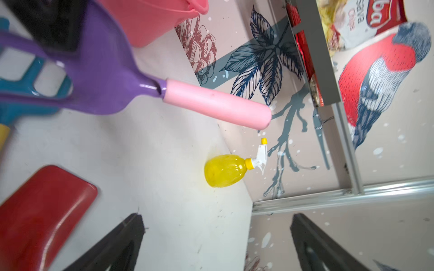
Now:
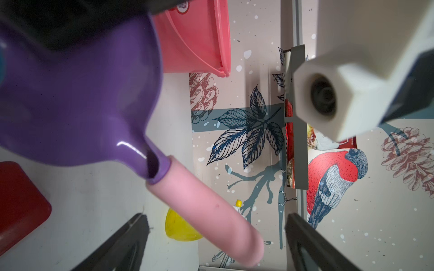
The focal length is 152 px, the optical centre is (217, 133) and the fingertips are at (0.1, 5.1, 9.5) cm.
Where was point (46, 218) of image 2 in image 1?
[94, 198]
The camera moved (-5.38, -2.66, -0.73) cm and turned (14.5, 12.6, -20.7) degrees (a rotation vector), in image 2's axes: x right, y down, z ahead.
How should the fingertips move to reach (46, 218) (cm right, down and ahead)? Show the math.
In image 1: (94, 198)
Lens distortion: small, but non-square pixels can throw off triangulation
Depth ≈ 14.8 cm
Right of the camera ≈ -16.7 cm
Down from the camera ≈ 7.7 cm
From the fingertips = (right, down, depth) - fingertips = (-16.7, 7.7, 14.8) - (0.1, 5.1, 9.5) = (-16.8, 2.6, 5.3) cm
Would the fingertips close on that exact spot? no
